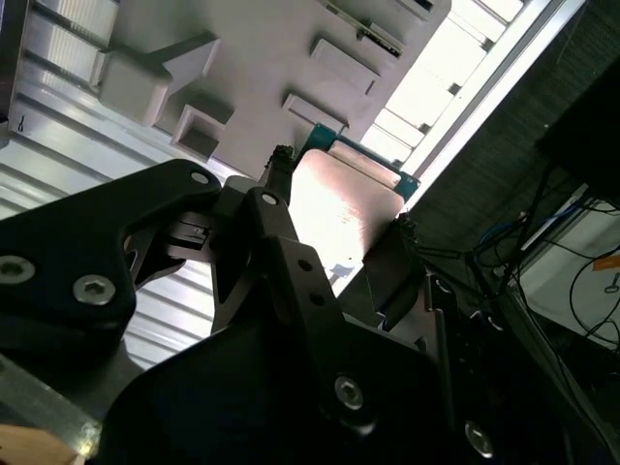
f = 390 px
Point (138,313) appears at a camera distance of 47.1 cm.
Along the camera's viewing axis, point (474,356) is 8.9 cm out.
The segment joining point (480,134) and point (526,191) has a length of 28.3 cm.
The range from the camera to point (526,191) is 130.0 cm.
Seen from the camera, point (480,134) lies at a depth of 120.1 cm.
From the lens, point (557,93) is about 112.5 cm away.
